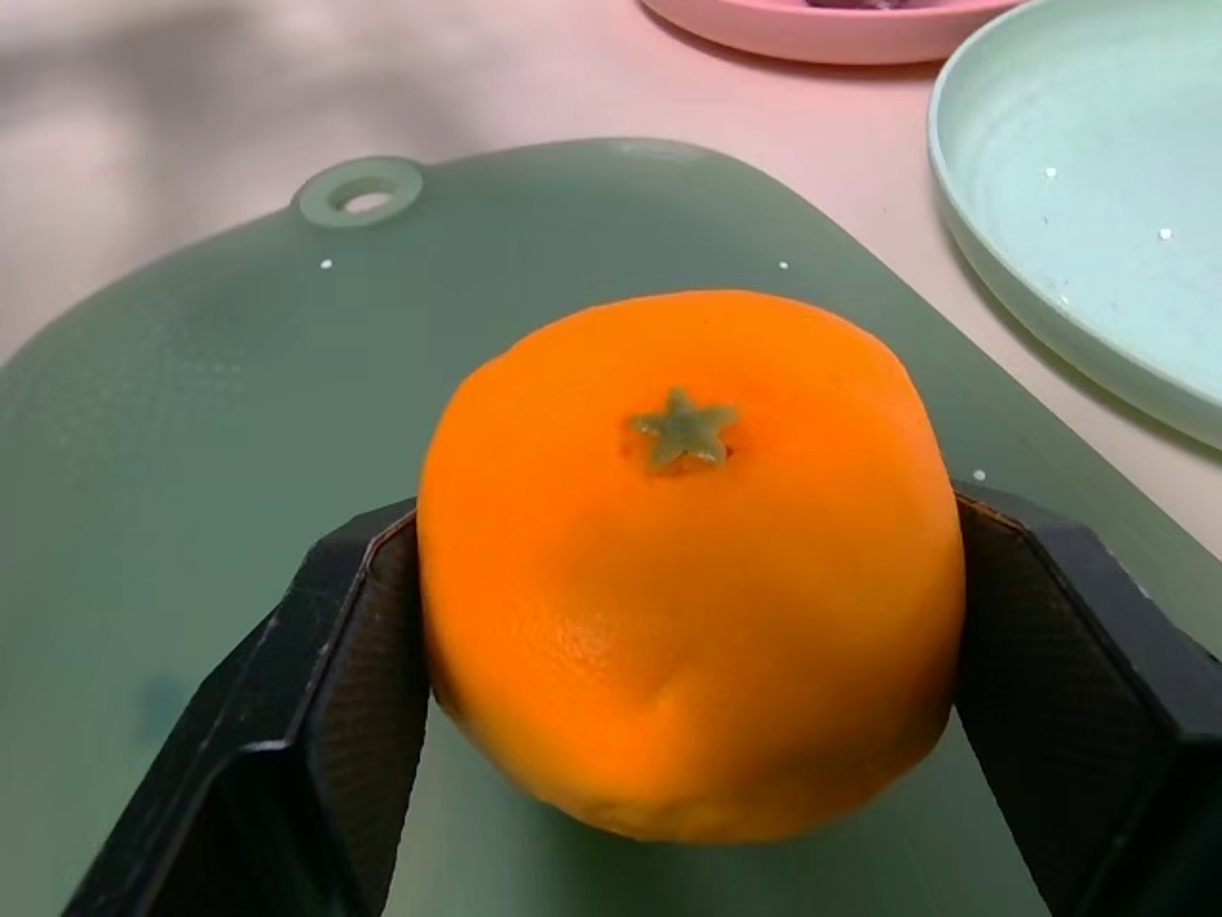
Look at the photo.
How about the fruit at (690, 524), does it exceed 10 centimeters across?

No.

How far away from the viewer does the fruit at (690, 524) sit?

About 6.9 centimeters from the camera.

